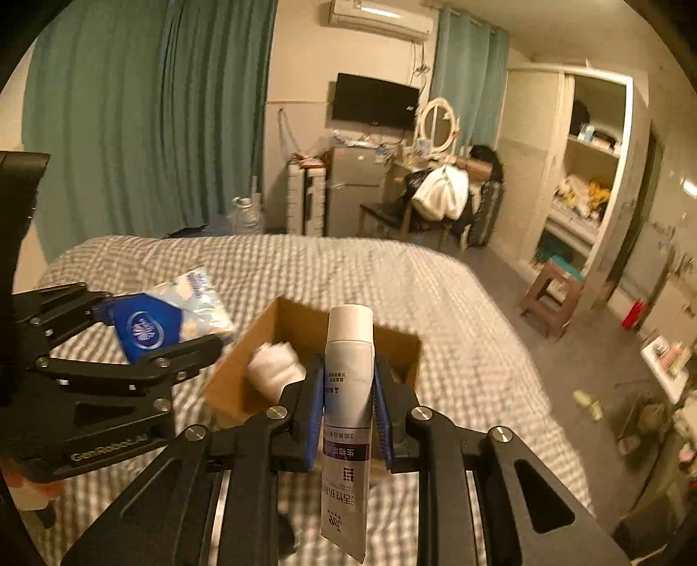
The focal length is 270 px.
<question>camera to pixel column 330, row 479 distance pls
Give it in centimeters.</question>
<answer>9.2cm.</answer>
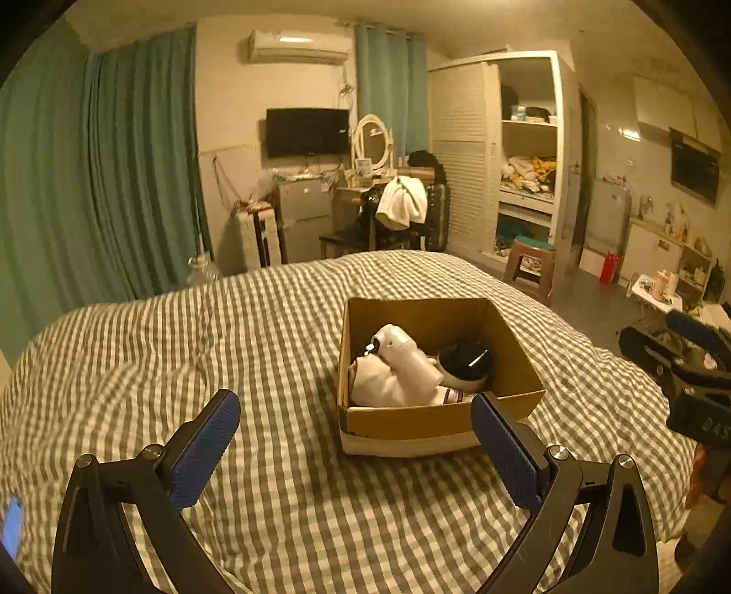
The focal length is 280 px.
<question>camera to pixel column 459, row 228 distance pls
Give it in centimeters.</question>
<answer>267.3cm.</answer>
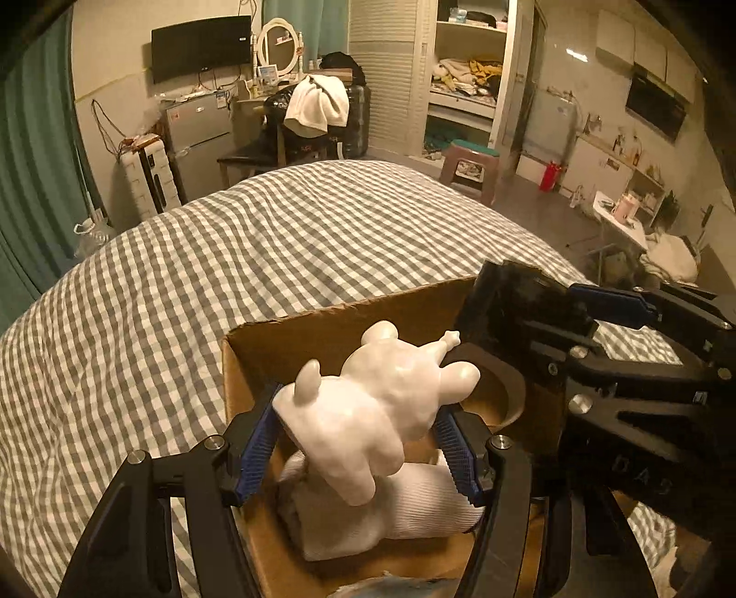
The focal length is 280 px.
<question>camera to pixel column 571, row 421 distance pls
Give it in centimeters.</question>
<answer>5.6cm.</answer>
